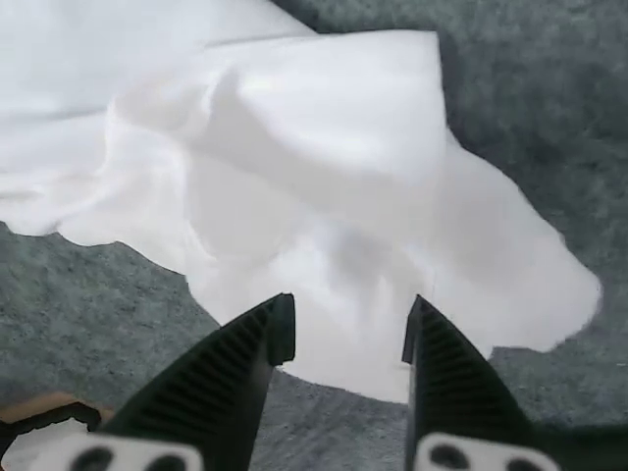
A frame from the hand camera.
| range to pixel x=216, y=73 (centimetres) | 14.7 |
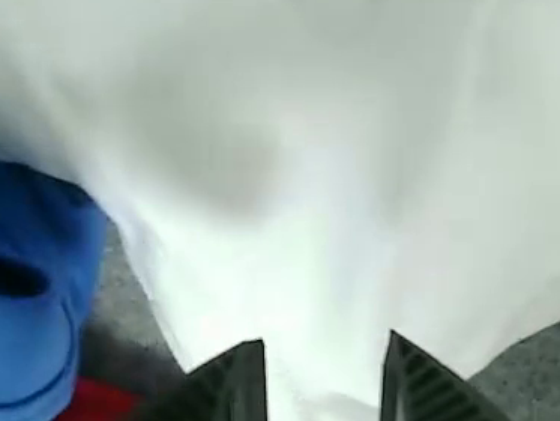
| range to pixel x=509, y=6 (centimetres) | 14.4 |
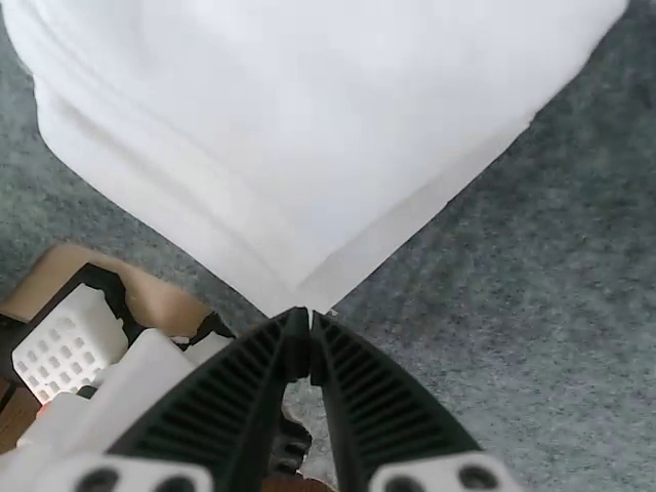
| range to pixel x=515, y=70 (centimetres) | 11.7 |
